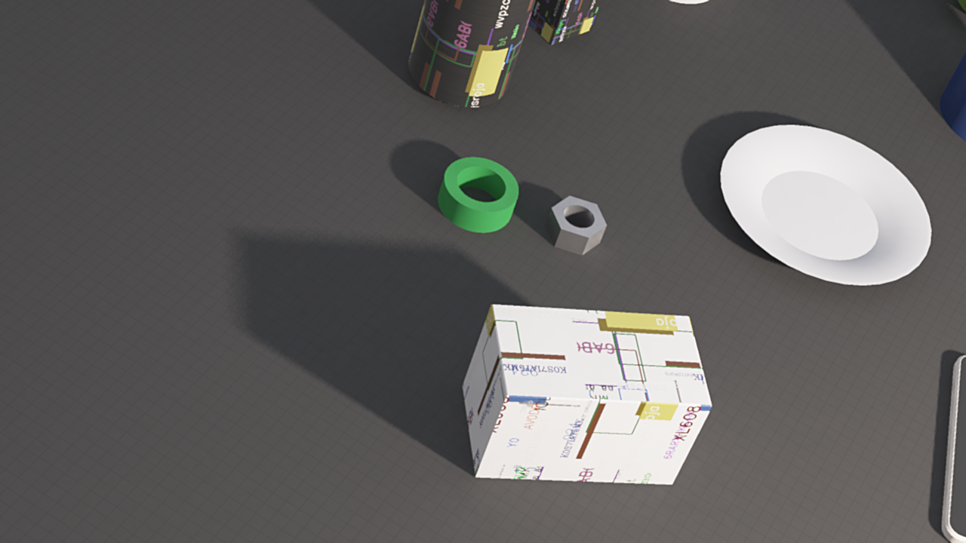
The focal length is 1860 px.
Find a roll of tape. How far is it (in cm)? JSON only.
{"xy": [472, 209], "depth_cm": 117.1}
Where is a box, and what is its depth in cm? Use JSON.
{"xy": [583, 395], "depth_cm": 101.2}
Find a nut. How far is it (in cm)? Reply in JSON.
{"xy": [579, 217], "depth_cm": 120.6}
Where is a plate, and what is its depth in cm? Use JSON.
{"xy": [826, 204], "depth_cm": 127.5}
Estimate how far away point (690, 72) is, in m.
1.345
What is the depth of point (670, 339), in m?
1.055
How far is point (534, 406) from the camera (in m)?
1.009
